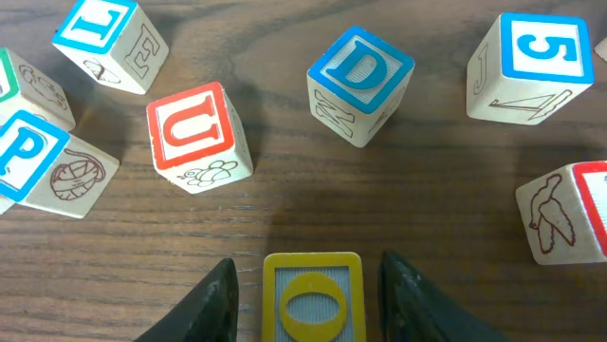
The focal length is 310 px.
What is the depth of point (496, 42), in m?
0.12
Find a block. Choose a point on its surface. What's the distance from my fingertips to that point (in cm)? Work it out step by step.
Where the fingertips would meet: pixel (299, 282), depth ≈ 9.5 cm
Block: pixel (358, 75), depth ≈ 11.3 cm
Ahead = object depth - fingertip depth = 11.3 - 9.5 = 1.8 cm
Right of the fingertips ≈ 2.2 cm
Down from the fingertips ≈ -6.9 cm
Straight-line distance = √(ahead² + right² + down²) = √(1.8² + 2.2² + (-6.9)²) = 7.5 cm
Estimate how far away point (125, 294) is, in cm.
12.3
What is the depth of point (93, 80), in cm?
16.1
